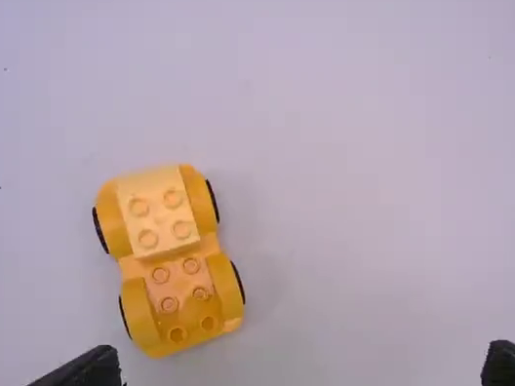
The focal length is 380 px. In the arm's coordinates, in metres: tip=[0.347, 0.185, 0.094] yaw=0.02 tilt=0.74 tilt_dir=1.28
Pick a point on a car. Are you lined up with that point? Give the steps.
Car: at (156, 217)
Spot straight below the gripper: (244, 340)
Error right in the picture ≈ -0.048 m
Error up in the picture ≈ 0.059 m
Picture right, in the arm's axes = (cos(yaw), sin(yaw)) = (cos(0.02), sin(0.02)) = (1.000, 0.020)
Picture up, in the arm's axes = (-sin(yaw), cos(yaw)) = (-0.020, 1.000)
Move = error right × picture right + error up × picture up = -0.048 × (1.000, 0.020) + 0.059 × (-0.020, 1.000) = (-0.049, 0.058) m
Goal = tip + move = (0.347, 0.185) + (-0.049, 0.058) = (0.298, 0.243) m
Distance to move = √((-0.049)² + 0.058²) = 0.076 m
Lined up (within 0.02 m)? 0.076 ≥ 0.02, so no
